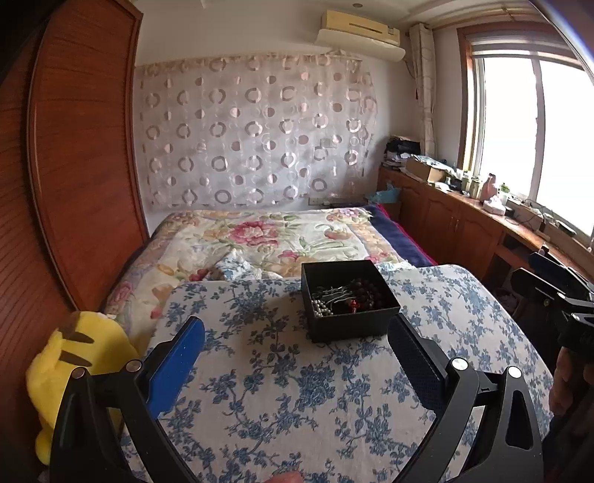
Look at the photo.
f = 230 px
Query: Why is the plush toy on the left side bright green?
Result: The plush toy on the left is actually yellow, not green.
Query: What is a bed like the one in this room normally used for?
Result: Sleeping or resting
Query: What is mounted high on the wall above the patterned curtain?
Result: An air conditioner
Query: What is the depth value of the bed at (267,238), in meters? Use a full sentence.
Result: The distance between the lens and the bed at (267,238) is 1.19 m.
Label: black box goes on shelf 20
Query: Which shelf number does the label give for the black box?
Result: The label says the black box goes on shelf 20.
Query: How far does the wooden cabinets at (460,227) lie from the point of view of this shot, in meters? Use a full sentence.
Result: The estimated depth of the wooden cabinets at (460,227) from the camera is 1.27 m.
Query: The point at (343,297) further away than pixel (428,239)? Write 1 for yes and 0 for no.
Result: 0
